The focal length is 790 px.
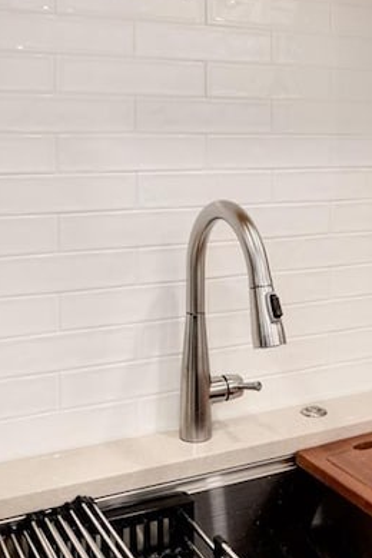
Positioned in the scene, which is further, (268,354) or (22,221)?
(268,354)

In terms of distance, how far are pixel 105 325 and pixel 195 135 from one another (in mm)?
351

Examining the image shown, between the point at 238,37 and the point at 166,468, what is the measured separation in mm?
724

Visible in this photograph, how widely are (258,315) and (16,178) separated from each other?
448mm

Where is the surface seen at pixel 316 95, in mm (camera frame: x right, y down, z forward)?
(247, -346, 1439)

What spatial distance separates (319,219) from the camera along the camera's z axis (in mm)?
1474

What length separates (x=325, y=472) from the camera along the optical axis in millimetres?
1311

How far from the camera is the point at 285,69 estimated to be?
55.2 inches

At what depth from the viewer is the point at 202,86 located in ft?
4.38

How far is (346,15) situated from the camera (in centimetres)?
144

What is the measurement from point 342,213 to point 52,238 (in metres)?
0.56

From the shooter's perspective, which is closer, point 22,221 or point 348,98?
point 22,221

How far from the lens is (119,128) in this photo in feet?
4.22

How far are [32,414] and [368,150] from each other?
2.53 feet

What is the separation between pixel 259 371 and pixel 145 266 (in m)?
0.30

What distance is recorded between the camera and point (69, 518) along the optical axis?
1.20m

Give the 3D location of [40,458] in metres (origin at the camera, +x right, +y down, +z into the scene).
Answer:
(-0.22, 0.27, 1.31)

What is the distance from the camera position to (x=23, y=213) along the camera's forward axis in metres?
1.24

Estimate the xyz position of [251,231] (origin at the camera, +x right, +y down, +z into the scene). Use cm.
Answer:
(9, -7, 111)

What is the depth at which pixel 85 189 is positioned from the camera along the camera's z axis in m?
1.28
